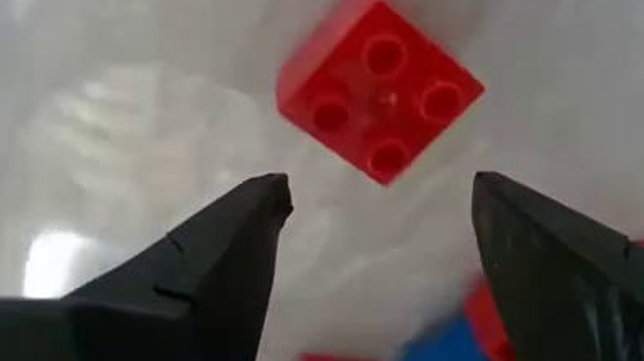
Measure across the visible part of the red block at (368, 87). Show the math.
Real span ≈ 3.5 cm
Edges: (311, 36), (430, 142)
Span in pixels = √((430 - 311)² + (142 - 36)²) = 159 px
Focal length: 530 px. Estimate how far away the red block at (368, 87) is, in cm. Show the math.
Distance = focal length × real span / span in pixels = 530 × 3.5 / 159 = 11.7 cm
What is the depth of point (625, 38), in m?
0.131
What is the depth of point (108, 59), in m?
0.121
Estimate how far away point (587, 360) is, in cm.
6.5
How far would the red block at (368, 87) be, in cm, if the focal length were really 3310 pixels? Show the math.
Distance = focal length × real span / span in pixels = 3310 × 3.5 / 159 = 72.9 cm
